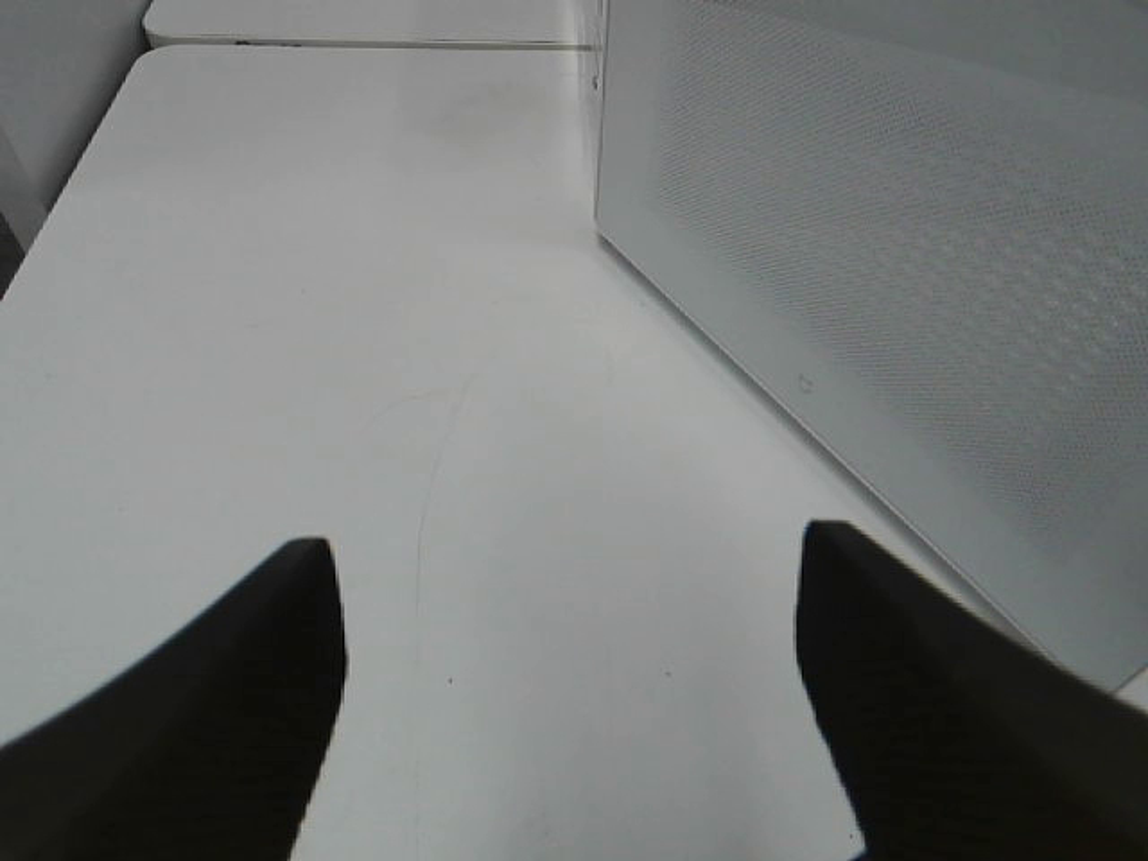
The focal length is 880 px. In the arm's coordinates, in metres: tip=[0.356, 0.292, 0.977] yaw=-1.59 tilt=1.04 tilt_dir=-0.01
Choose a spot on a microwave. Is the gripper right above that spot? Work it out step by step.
Microwave: at (897, 271)
Going straight down, the gripper lands: below the image
Error right in the image: about 0.131 m
Error up in the image: about 0.206 m
Image right, in the arm's axes = (cos(yaw), sin(yaw)) = (cos(-1.59), sin(-1.59)) = (-0.019, -1.000)
Image up, in the arm's axes = (-sin(yaw), cos(yaw)) = (1.000, -0.019)
Move = error right * image right + error up * image up = 0.131 * (-0.019, -1.000) + 0.206 * (1.000, -0.019) = (0.204, -0.135) m
Goal = tip + move = (0.356, 0.292) + (0.204, -0.135) = (0.560, 0.157) m
Distance to move = sqrt(0.204^2 + (-0.135)^2) = 0.245 m
Lined up (within 0.02 m)? 0.245 >= 0.02, so no
